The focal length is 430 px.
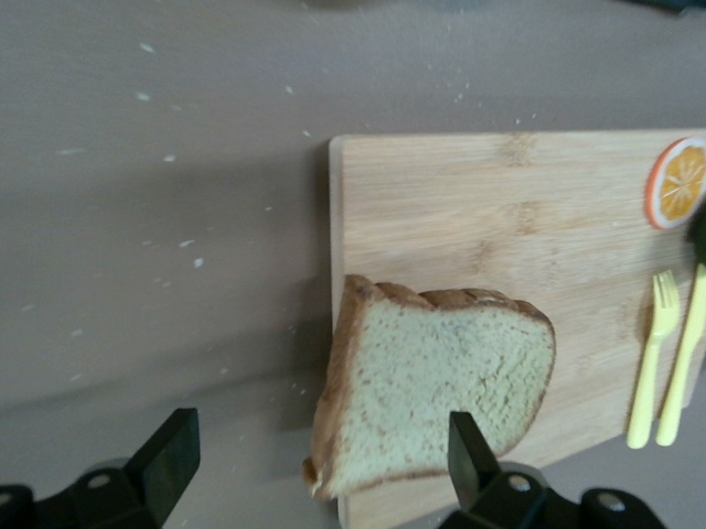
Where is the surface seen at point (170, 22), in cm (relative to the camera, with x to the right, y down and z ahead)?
(-6.9, -9.1, 15.7)

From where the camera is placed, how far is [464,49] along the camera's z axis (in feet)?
0.675

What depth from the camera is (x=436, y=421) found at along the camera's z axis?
0.231m

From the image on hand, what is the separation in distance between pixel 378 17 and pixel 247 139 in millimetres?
79

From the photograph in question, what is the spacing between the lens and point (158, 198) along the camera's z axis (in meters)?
0.174

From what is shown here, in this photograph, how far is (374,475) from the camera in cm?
22.6

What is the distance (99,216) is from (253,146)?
0.220 feet

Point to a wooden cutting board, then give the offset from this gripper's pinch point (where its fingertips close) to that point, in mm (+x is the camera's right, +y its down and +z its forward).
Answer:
(463, 209), offset (66, -88, 53)

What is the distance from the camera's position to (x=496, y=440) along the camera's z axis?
25.7cm

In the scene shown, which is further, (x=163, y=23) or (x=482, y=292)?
(x=482, y=292)

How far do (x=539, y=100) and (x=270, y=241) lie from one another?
6.49 inches

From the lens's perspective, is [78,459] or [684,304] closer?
[78,459]

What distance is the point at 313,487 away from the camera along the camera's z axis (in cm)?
21.2

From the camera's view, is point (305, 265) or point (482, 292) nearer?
point (305, 265)

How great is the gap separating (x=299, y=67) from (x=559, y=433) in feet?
0.989

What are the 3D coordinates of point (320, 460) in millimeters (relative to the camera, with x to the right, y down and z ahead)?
(-18, 96, 211)

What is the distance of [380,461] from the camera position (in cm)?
22.5

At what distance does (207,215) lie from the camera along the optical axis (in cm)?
18.3
